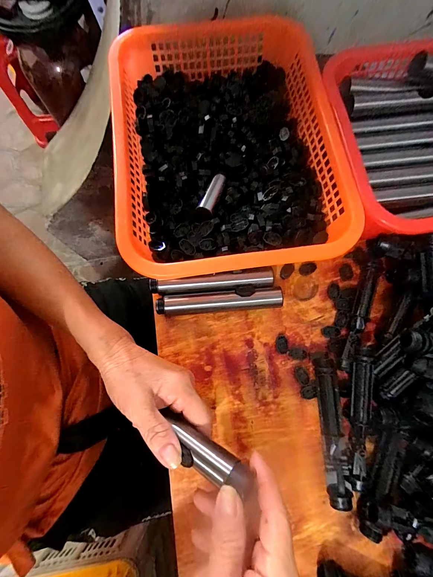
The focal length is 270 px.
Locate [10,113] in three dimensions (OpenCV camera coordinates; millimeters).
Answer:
(-917, -780, 1195)

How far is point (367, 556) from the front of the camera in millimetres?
272

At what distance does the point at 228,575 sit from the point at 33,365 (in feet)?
0.764

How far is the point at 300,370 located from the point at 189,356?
0.434ft

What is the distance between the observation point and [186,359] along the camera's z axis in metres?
0.323

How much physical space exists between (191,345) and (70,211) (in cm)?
63.4

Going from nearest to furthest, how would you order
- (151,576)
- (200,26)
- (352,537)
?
(352,537) < (200,26) < (151,576)

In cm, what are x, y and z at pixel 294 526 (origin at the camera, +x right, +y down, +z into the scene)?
(8.1, 24.7, 27.9)

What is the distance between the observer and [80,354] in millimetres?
320

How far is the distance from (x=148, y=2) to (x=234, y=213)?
31.4 cm

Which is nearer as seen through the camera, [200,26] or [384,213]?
[384,213]

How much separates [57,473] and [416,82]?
626mm

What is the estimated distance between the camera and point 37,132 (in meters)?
1.199

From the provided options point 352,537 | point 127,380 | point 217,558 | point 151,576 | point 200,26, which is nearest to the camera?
point 217,558

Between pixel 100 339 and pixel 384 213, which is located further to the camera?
pixel 384 213

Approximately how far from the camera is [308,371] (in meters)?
0.317

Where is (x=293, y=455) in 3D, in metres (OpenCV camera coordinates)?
(0.085, 0.185, 0.296)

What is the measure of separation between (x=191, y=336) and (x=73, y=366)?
5.52 inches

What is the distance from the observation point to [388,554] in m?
0.274

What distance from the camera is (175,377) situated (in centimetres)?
25.1

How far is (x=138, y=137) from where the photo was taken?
1.095ft

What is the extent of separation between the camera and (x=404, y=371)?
0.284 meters

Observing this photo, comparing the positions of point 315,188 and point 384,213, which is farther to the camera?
point 315,188
